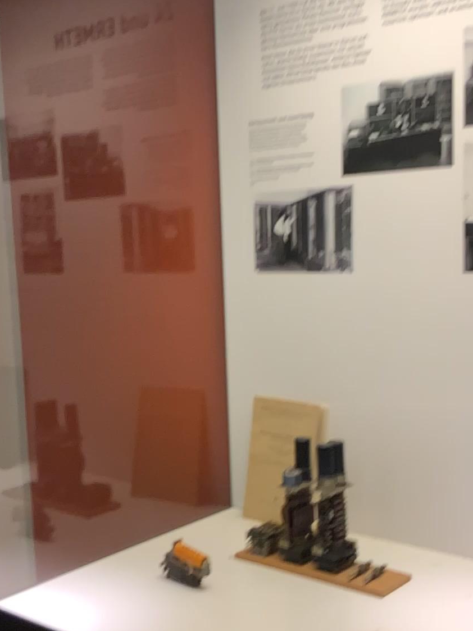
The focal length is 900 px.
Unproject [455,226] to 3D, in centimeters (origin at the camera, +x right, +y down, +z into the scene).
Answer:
(34, -14, 141)

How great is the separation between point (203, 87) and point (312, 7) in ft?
0.95

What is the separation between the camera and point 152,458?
6.31 feet

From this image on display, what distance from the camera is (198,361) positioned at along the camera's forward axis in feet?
5.97

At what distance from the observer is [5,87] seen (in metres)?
2.07

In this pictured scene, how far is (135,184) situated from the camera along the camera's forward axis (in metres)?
1.87

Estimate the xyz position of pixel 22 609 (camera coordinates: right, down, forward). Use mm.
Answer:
(-306, 419, 1267)

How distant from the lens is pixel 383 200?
1487 millimetres

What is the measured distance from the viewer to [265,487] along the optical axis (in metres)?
1.64

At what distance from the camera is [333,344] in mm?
1565

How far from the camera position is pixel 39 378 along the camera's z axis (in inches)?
83.5

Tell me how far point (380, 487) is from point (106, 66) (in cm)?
103

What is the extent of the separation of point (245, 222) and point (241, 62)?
0.29 metres

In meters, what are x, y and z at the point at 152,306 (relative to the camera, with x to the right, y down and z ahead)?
(-0.18, -0.02, 1.88)

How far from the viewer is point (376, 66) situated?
4.82 feet

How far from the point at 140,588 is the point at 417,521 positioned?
18.5 inches
